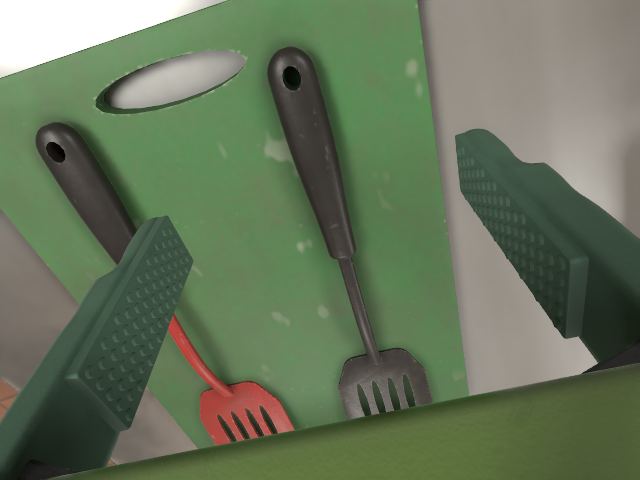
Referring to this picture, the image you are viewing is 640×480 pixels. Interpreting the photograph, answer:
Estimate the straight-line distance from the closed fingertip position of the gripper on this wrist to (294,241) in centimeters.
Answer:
12.2

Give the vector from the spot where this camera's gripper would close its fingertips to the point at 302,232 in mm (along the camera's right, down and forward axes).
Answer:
(-9, 8, 117)

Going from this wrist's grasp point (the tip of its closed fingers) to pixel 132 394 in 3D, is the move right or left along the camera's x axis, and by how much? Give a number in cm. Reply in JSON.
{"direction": "left", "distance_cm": 4.5}

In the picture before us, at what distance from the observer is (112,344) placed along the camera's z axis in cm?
10.1

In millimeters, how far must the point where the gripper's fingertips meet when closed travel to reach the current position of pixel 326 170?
80

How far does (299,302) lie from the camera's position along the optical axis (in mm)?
295

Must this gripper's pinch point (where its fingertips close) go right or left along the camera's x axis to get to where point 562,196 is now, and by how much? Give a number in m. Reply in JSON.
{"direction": "right", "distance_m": 0.056}

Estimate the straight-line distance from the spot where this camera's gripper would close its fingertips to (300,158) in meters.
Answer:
0.079

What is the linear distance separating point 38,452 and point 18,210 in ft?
0.718

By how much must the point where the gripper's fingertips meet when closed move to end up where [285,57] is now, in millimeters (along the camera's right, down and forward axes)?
(-14, -73, 48)

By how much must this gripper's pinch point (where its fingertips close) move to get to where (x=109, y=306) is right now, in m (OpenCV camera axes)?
(-0.053, 0.031, -0.039)

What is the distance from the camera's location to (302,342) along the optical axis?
1.040 ft

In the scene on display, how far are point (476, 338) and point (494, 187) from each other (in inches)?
10.44

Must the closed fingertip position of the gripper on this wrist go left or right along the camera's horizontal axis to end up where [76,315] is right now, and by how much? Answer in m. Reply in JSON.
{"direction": "left", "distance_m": 0.062}

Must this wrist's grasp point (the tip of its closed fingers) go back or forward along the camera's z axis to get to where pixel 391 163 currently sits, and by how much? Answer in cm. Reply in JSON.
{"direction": "forward", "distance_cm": 9.3}

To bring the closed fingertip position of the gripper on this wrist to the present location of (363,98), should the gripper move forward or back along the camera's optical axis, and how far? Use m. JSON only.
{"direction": "forward", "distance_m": 0.072}

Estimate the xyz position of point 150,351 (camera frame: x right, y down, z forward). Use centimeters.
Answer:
(-4.8, 3.2, 11.6)

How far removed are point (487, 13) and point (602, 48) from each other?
6.8 centimetres

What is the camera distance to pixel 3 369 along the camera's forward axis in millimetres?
337

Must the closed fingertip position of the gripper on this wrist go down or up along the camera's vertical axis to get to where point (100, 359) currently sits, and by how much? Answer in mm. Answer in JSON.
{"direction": "down", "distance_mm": 41}
